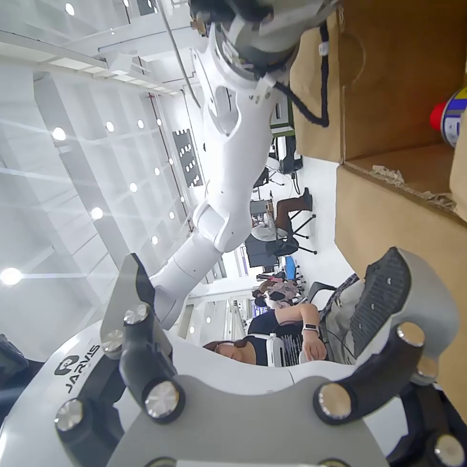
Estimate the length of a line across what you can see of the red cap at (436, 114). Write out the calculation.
Actual size: about 2.8 cm
Opposite edges: (434, 129), (439, 103)
Size in pixels = sqrt((439 - 434)^2 + (129 - 103)^2) = 26 px
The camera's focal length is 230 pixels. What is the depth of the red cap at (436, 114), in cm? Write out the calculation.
Distance from the camera = focal length * actual size / size in pixels = 230 * 2.8 / 26 = 24.8 cm
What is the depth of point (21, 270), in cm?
306.8
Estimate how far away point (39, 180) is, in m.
3.37
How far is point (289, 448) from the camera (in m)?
0.05
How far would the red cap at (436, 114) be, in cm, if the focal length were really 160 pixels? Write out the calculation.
Distance from the camera = focal length * actual size / size in pixels = 160 * 2.8 / 26 = 17.2 cm
